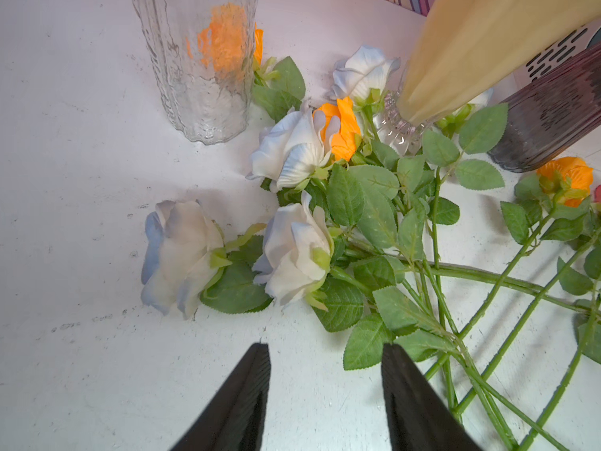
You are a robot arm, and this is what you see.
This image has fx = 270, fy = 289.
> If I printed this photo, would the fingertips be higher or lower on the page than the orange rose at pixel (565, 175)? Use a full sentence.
In the photo, the fingertips appear lower than the orange rose at pixel (565, 175).
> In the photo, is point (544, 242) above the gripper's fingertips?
Yes.
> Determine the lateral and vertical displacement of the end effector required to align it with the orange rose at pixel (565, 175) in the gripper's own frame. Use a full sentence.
The sideways and vertical offset from the gripper's axis to the orange rose at pixel (565, 175) is 12.9 in right and 1.5 in down.
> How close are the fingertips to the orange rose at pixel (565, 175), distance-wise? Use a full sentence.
The orange rose at pixel (565, 175) is located 17.0 in from the end effector's fingertips.
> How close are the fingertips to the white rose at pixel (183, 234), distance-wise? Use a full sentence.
The white rose at pixel (183, 234) is located 4.8 in from the end effector's fingertips.
